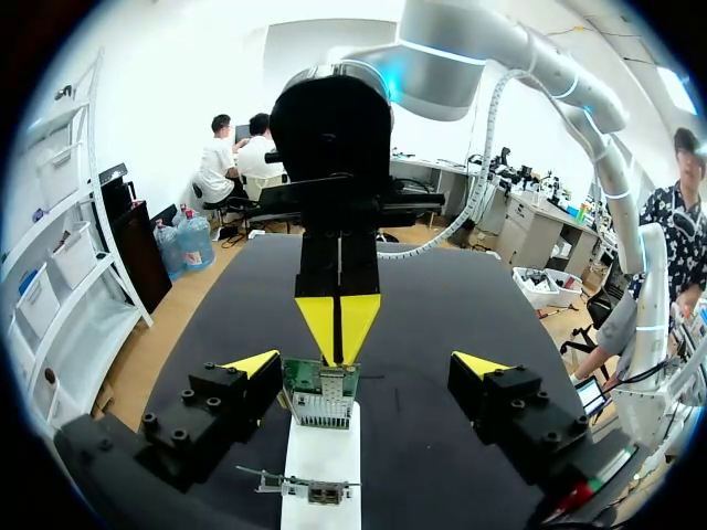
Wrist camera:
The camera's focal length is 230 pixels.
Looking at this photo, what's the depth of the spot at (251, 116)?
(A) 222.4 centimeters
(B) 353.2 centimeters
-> A
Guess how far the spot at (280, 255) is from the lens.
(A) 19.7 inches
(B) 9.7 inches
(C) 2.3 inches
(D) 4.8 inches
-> A
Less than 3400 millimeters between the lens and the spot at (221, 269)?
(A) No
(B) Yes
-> B
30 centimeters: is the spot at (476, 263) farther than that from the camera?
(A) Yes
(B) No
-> A
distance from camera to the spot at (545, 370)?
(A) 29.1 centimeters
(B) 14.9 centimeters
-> A
